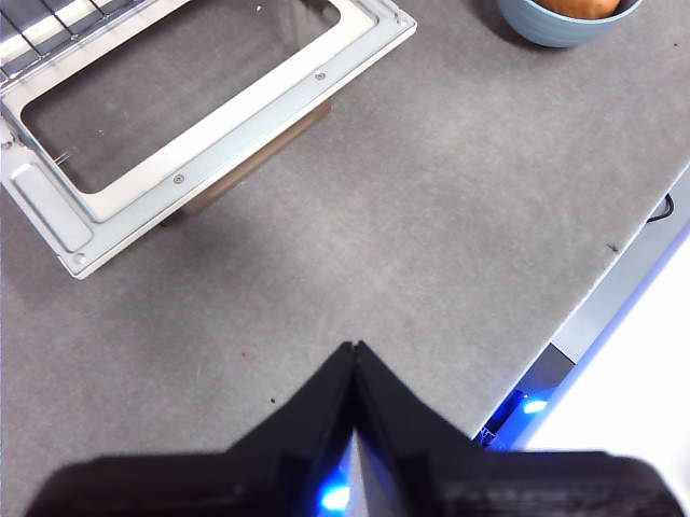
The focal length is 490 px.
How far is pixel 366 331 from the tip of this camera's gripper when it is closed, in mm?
218

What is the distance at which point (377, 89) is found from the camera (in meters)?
0.397

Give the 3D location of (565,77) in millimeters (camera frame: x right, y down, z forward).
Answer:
(177, -152, 410)

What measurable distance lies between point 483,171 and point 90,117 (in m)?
0.304

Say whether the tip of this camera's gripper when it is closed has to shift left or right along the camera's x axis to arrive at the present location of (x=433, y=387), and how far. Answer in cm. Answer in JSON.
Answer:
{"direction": "right", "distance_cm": 5.4}

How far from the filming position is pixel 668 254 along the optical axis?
1.228 feet

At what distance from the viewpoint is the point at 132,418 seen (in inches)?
12.36

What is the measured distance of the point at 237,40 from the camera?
401 millimetres

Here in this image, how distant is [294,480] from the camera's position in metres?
0.064

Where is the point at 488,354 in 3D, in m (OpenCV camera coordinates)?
(0.094, 0.066, 0.339)

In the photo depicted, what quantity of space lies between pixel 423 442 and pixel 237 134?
284 millimetres

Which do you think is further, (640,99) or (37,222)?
(640,99)

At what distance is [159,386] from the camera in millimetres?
321

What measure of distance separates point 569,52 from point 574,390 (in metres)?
0.280

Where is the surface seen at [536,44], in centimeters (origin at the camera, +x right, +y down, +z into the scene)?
(15.6, -18.3, 41.8)

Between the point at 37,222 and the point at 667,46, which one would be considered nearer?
the point at 37,222

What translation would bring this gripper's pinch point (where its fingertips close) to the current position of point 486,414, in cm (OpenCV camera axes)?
(8.8, 7.4, 20.5)

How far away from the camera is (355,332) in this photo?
33.9cm

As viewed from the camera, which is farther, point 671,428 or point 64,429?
point 671,428

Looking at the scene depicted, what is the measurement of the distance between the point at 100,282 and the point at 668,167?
0.437 m

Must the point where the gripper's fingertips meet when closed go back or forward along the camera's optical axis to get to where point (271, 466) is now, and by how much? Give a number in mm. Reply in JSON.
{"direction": "back", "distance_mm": 68}

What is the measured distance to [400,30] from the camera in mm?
357

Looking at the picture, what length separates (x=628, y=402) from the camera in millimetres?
336

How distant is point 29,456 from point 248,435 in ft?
0.983

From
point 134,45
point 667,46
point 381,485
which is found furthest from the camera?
point 667,46

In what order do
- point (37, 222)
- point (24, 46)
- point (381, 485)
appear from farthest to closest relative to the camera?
point (24, 46) → point (37, 222) → point (381, 485)

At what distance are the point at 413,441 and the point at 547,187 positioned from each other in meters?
0.340
